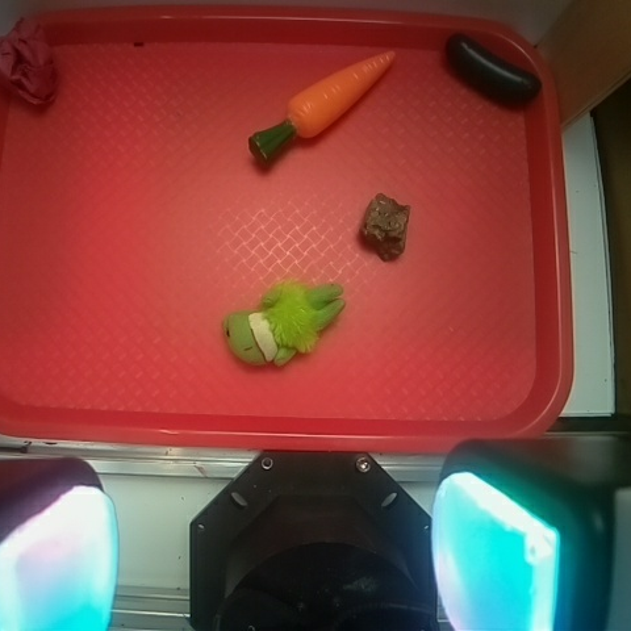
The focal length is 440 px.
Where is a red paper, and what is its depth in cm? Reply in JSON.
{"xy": [20, 58], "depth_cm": 27.9}
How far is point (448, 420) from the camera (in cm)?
28.5
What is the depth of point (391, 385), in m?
0.287
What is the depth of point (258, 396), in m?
0.288
